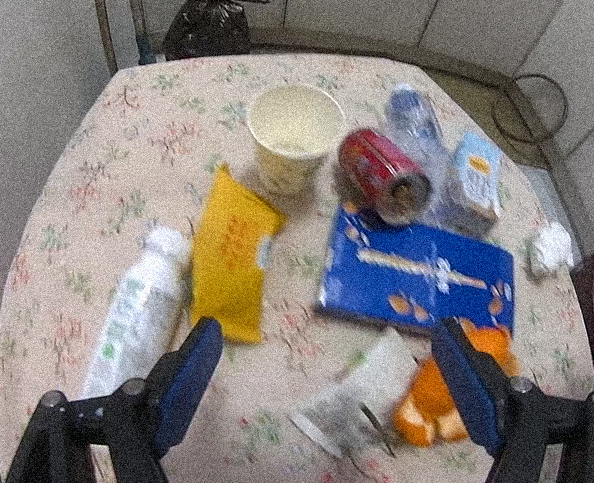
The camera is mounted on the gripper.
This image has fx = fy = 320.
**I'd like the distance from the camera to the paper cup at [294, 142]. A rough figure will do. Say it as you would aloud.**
Twenty-five centimetres

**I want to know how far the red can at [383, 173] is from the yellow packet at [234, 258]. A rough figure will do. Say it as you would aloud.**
Twelve centimetres

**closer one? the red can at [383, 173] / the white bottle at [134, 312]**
The white bottle

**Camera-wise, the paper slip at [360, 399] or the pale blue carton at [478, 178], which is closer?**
The paper slip

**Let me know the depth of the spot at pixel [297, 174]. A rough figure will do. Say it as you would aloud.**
Twenty-four centimetres

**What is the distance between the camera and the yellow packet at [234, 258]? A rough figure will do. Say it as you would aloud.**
Twenty centimetres

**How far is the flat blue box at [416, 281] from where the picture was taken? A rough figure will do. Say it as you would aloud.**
Twenty-three centimetres

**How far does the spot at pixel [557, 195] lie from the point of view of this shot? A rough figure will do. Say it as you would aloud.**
Seventy centimetres

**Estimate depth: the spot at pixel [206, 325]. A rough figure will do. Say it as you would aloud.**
Eleven centimetres

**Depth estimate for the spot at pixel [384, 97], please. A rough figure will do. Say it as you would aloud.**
Thirty-six centimetres

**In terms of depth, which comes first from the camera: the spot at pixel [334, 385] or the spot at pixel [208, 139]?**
The spot at pixel [334, 385]

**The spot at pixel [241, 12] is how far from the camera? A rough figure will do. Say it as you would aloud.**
Fifty-six centimetres

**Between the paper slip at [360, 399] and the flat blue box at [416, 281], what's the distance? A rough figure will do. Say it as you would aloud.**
Ten centimetres

